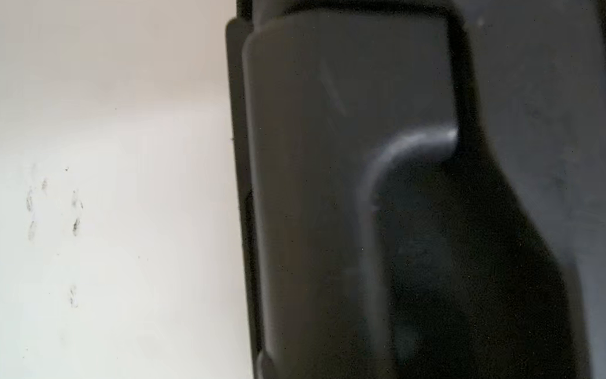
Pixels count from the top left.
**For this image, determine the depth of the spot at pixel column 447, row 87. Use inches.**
2.9 inches

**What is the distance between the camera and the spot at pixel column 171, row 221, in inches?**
10.7 inches

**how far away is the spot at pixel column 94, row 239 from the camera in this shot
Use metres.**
0.272 metres

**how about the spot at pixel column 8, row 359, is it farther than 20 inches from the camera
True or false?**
False

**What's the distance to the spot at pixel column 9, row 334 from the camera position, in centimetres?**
27.2 centimetres

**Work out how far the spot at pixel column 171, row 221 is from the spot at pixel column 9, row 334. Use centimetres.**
11.0 centimetres

